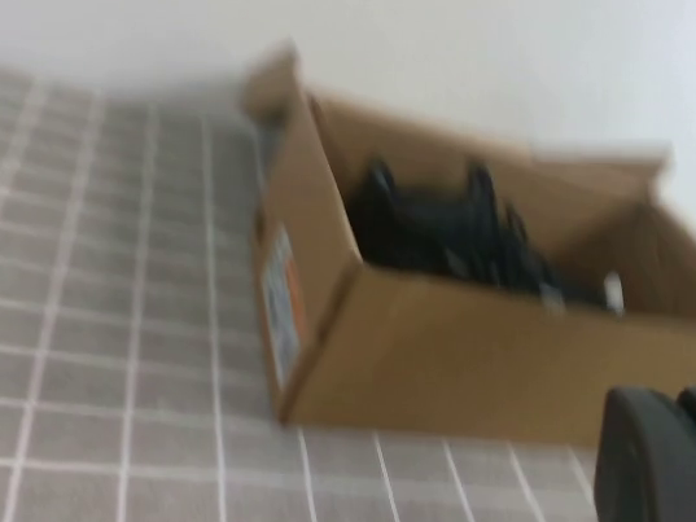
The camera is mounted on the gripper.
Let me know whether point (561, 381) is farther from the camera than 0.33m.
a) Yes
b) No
a

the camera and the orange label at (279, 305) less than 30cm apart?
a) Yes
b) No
b

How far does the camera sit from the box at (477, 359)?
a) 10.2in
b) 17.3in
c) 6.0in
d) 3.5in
b

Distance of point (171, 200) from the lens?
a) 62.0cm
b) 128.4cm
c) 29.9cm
a

